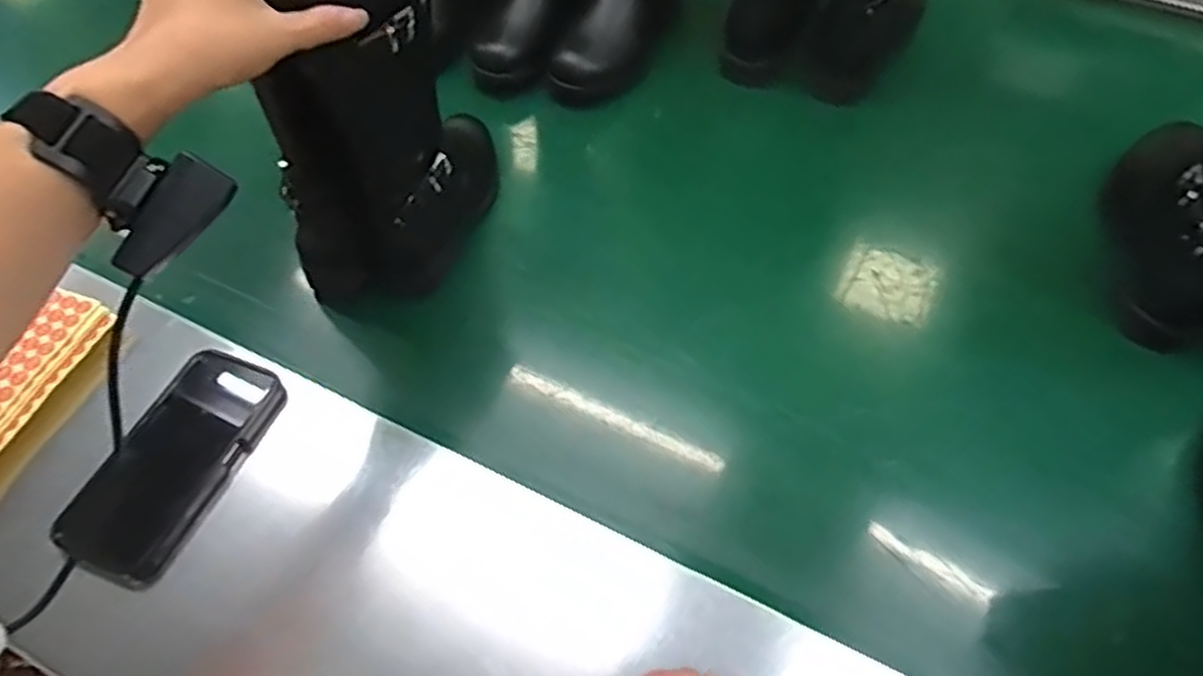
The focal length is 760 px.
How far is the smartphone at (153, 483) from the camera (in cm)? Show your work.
Edge pixels: (247, 362), (90, 571)
True size across the view ≈ 18.9 cm
Apparent size = √((247 - 90)² + (571 - 362)²) = 261 px
Depth = focal length · true size / apparent size = 760 · 18.9 / 261 = 55.0 cm
